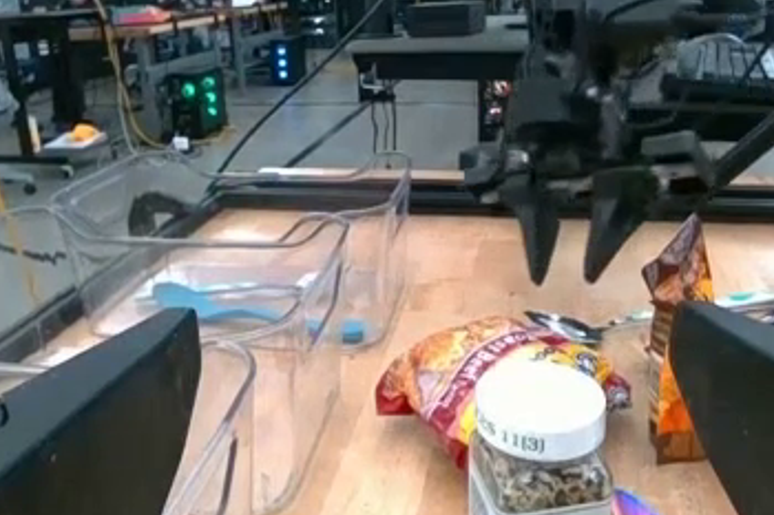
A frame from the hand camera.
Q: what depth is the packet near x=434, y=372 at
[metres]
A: 0.410
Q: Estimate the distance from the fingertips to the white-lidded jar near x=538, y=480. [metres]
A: 0.158
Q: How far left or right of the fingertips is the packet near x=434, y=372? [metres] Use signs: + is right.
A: +0.029
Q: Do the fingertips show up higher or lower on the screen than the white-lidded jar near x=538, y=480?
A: higher
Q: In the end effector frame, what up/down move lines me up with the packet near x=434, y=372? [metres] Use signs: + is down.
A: +0.176
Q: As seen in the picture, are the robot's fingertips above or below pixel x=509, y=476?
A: above
